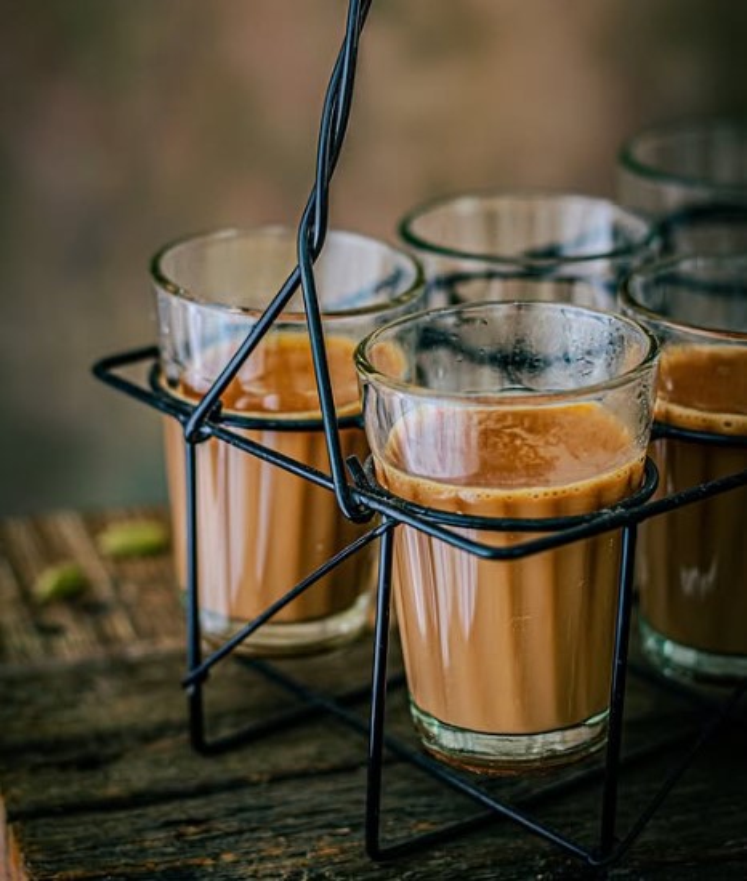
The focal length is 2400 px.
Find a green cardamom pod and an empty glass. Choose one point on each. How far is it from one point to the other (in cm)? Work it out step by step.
Green cardamom pod: at (133, 539), depth ≈ 68.9 cm
Empty glass: at (524, 244), depth ≈ 60.3 cm
Offset in the image plane ≈ 13.2 cm
Depth offset = 68.9 - 60.3 = 8.6 cm
Total distance = sqrt(offset in the image plane^2 + depth offset^2) = sqrt(13.2^2 + 8.6^2) = 15.8 cm
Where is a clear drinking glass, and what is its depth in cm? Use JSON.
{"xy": [507, 462], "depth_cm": 46.6}
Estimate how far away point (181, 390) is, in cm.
53.7
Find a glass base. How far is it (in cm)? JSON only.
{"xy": [508, 745], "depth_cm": 49.0}
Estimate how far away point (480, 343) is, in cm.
50.2
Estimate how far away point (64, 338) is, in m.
0.899
